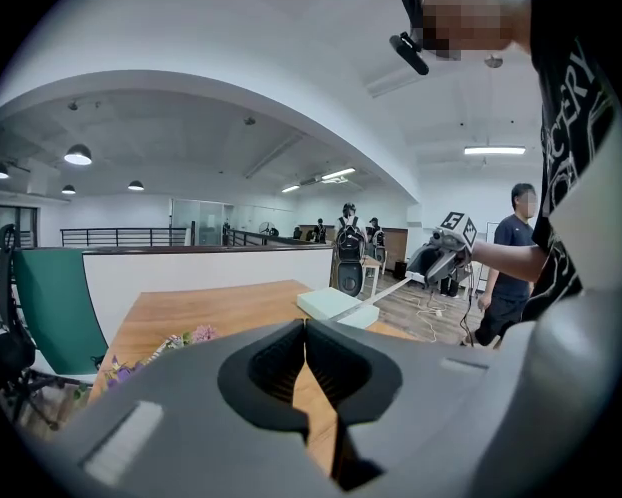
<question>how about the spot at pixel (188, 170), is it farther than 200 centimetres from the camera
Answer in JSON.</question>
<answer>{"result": true}</answer>
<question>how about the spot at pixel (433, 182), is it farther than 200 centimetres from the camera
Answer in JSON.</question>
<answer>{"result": true}</answer>
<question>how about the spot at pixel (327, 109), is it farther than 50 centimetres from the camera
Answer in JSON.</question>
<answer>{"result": true}</answer>
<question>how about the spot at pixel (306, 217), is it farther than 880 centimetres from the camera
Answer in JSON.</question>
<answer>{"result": false}</answer>
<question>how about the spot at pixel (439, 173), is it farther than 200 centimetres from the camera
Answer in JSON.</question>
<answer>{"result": true}</answer>
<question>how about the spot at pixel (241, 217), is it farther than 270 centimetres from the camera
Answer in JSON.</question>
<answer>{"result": true}</answer>
